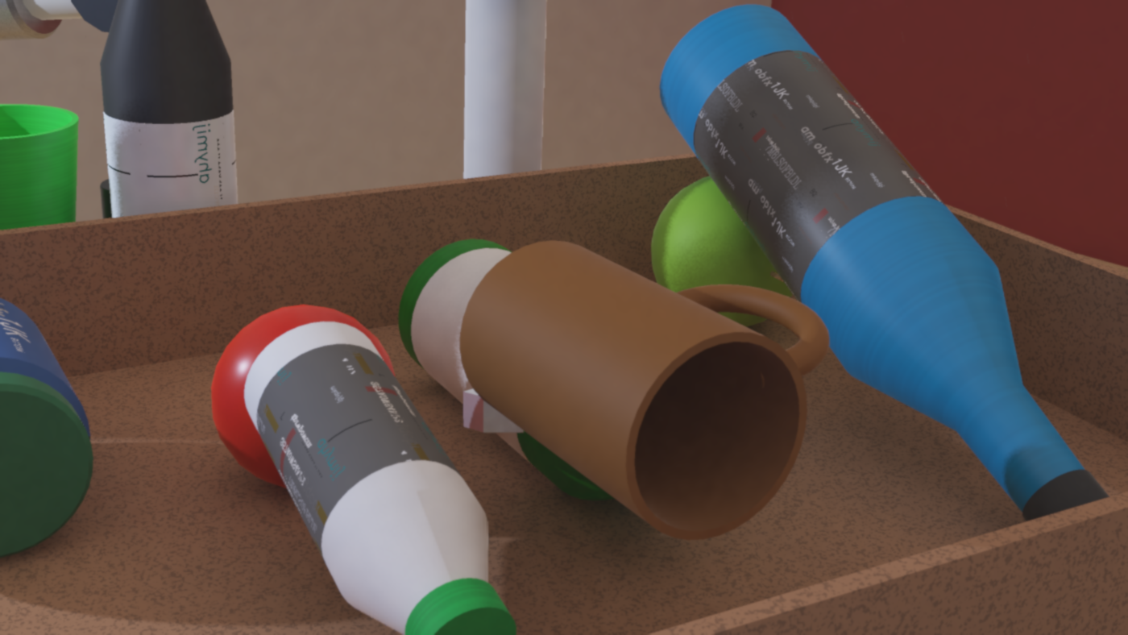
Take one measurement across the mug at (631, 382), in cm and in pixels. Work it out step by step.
Actual size ≈ 6.8 cm
Edges: (602, 489), (659, 285)
Size in the image = √((659 - 602)² + (489 - 285)²) = 212 px
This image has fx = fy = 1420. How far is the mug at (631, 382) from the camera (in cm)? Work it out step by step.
Depth = focal length · actual size / size in the image = 1420 · 6.8 / 212 = 45.5 cm
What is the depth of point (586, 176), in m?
0.76
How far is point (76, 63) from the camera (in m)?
2.91
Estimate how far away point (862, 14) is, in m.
4.17
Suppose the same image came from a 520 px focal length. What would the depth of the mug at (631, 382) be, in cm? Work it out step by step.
Depth = focal length · actual size / size in the image = 520 · 6.8 / 212 = 16.7 cm
